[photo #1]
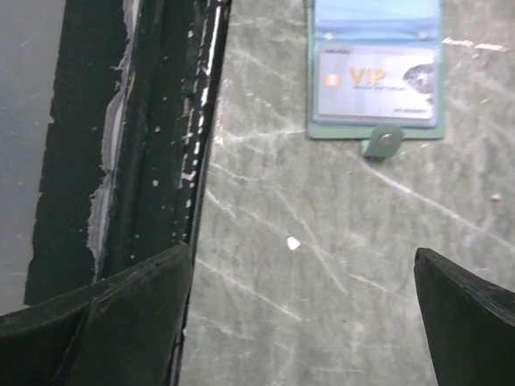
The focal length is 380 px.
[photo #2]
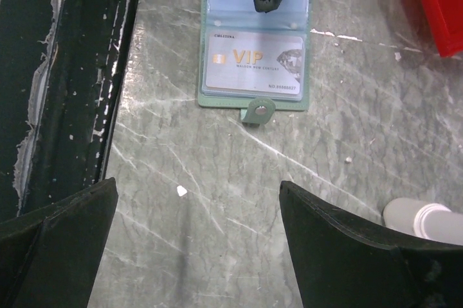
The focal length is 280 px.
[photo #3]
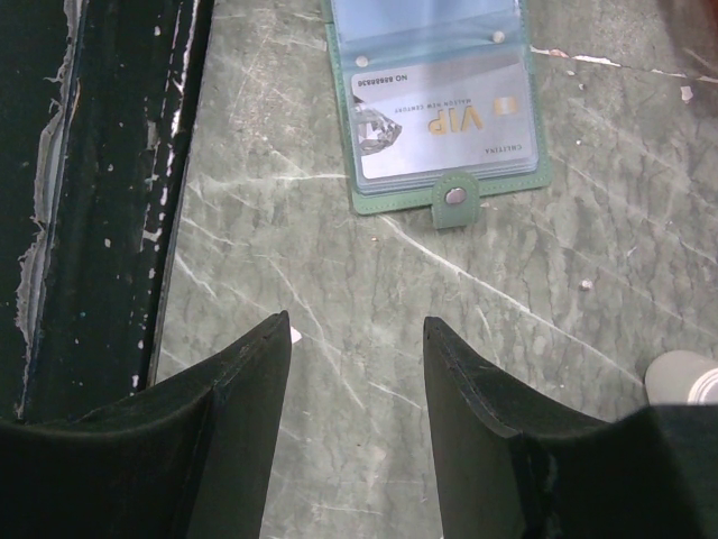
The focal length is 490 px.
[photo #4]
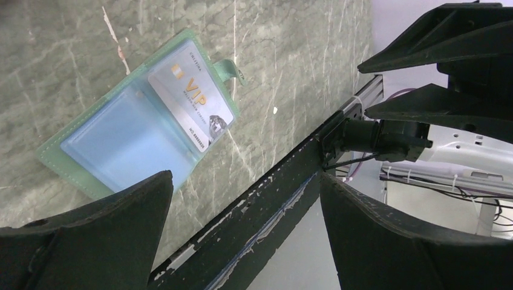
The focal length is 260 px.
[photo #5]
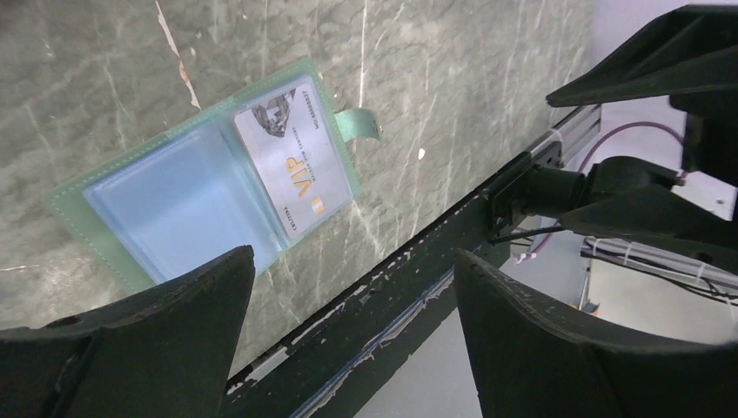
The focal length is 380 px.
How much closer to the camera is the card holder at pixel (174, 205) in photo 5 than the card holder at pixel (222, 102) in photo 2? 65 mm.
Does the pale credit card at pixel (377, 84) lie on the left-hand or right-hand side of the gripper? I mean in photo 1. Right.
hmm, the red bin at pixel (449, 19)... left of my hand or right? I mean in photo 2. Right.
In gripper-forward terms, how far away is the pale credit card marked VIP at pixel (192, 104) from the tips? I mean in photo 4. 101 mm.
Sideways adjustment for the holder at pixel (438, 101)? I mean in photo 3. 38 mm to the right.
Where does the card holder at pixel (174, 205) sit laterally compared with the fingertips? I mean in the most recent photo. 94 mm to the left.
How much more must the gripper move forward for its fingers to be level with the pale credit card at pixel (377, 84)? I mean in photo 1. 174 mm.
